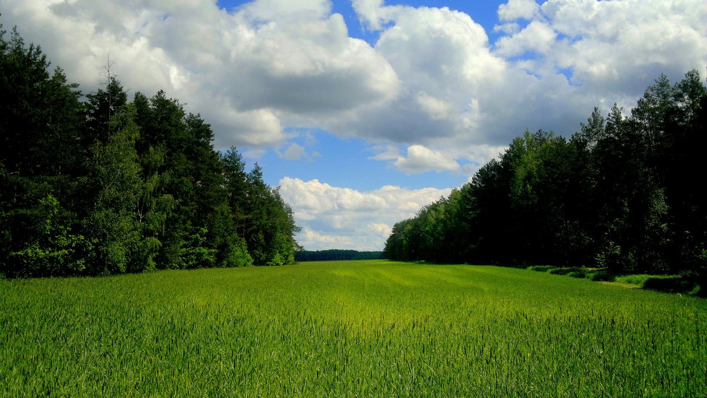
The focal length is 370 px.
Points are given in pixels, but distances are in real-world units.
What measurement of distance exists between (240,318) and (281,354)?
141 inches

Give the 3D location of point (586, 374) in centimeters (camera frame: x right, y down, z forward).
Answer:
(351, 264, 561)

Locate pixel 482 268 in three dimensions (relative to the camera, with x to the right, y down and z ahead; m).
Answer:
(14.61, 7.86, 42.16)

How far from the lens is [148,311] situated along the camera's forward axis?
1030cm

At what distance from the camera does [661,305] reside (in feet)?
43.6

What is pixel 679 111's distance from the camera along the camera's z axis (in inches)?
1129

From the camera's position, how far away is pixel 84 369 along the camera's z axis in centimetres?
551

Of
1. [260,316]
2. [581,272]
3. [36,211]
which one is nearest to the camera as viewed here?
[260,316]

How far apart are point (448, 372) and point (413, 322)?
396cm

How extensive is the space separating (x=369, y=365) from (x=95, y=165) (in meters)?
30.1

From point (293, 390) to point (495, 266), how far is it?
5080 centimetres

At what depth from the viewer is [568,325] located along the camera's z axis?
925cm

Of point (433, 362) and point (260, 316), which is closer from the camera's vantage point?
point (433, 362)

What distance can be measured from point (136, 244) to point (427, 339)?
3002 cm

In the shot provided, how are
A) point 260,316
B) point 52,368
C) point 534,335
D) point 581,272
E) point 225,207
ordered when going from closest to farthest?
point 52,368, point 534,335, point 260,316, point 581,272, point 225,207

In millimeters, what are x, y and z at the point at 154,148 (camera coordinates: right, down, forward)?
(-20471, -5156, 38406)

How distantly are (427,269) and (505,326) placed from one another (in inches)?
1397

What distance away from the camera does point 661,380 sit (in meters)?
5.24

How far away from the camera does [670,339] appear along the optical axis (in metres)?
7.90

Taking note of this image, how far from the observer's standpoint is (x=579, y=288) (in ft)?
65.8

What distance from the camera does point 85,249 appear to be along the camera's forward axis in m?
27.8

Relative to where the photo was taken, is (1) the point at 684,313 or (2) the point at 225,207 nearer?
(1) the point at 684,313

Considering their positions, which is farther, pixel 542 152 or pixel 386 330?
pixel 542 152
